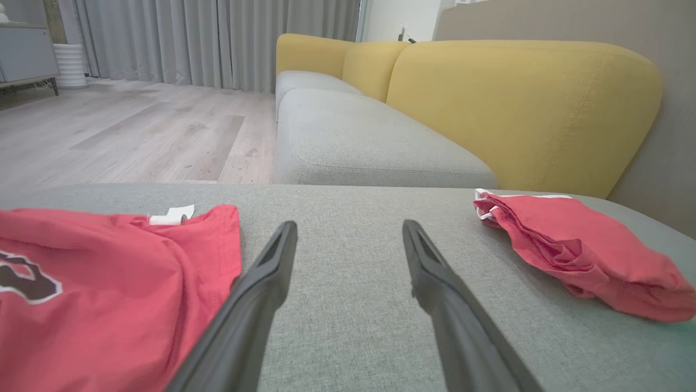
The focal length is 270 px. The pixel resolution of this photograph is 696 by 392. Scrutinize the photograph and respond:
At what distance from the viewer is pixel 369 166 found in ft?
1.954

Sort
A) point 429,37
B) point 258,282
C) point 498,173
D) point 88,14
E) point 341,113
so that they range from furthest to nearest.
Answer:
point 88,14 > point 429,37 > point 341,113 > point 498,173 > point 258,282

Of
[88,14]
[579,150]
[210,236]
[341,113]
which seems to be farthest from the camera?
[88,14]

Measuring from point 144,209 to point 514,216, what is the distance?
38.6cm

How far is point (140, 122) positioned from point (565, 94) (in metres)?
2.155

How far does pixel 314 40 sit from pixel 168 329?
292.1 cm

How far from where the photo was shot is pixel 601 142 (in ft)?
2.020

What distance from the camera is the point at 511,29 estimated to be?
109.5cm

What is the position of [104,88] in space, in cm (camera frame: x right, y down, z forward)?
(-229.2, -112.5, 236.7)

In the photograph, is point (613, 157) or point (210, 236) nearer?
point (210, 236)

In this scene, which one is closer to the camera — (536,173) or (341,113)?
(536,173)

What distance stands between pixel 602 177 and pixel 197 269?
93.8cm

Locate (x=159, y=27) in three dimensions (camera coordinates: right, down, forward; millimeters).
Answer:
(-2036, -1943, 2725)

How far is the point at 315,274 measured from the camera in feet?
0.714

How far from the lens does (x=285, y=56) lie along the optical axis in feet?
8.552

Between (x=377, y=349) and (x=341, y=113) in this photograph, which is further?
(x=341, y=113)

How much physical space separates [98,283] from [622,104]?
934 mm

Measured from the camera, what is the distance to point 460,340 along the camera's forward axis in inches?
2.46

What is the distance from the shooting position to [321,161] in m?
0.580

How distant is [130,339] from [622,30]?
4.063 feet

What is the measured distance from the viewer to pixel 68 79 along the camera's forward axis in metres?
2.148

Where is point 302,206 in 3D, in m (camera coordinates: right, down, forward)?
(-0.055, -0.002, 0.317)

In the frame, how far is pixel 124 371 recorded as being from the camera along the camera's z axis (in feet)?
0.380
